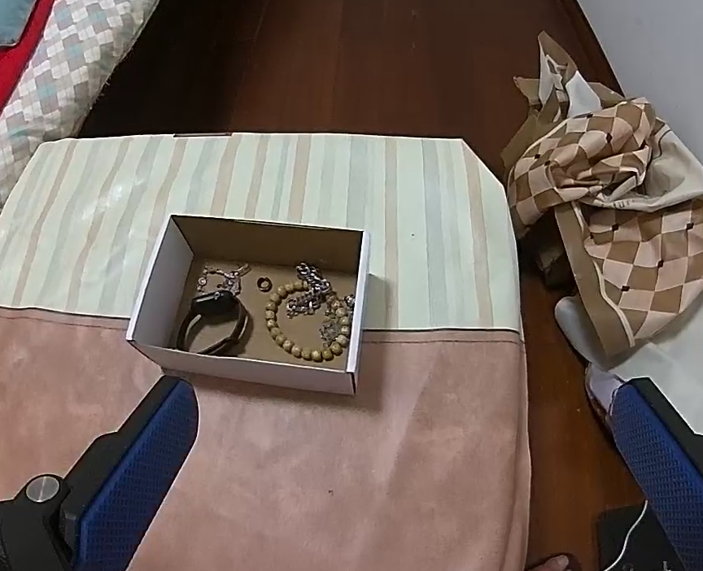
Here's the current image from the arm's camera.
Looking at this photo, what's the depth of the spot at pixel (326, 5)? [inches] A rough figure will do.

55 in.

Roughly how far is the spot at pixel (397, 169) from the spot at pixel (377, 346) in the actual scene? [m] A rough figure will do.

0.19 m.

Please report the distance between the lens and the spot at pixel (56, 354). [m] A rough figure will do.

0.44 m.

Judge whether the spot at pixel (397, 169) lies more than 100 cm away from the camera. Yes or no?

No.

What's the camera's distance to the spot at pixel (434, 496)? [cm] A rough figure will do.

38 cm.

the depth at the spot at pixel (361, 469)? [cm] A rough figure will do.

39 cm.

